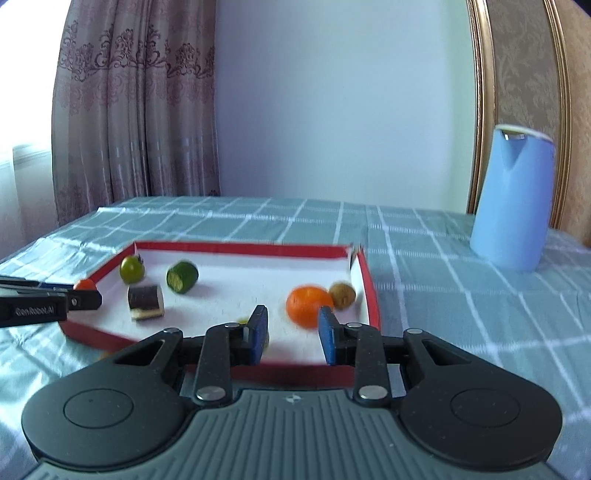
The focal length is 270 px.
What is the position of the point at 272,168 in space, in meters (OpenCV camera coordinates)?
(-0.100, -0.374, 1.279)

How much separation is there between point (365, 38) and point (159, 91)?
0.890 meters

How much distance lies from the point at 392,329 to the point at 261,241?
26.8 cm

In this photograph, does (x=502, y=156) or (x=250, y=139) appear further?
(x=250, y=139)

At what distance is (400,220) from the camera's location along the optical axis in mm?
555

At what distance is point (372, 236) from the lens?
467 mm

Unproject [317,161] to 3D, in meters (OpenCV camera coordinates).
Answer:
(0.103, -0.371, 1.171)

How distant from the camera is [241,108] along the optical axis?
1232mm

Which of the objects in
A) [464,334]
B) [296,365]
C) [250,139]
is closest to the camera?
[296,365]

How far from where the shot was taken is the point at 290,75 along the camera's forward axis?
3.501 feet

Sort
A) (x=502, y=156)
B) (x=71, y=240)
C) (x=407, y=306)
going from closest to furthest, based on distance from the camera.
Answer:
(x=407, y=306), (x=502, y=156), (x=71, y=240)

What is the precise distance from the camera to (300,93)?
42.57 inches

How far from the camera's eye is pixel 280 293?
0.308 meters

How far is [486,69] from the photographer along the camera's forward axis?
61.9 centimetres

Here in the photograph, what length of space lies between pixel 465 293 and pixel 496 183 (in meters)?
0.212

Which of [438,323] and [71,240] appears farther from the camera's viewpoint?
[71,240]

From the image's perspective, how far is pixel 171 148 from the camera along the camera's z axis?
1142 mm

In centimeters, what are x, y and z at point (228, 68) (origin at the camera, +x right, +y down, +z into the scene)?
(-33.3, -90.7, 117.0)

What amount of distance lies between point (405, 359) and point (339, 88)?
3.818ft

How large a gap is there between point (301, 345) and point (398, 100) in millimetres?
1028

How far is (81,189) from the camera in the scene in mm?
827

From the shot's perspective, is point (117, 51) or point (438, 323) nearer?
point (438, 323)

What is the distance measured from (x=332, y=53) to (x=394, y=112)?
37.0cm
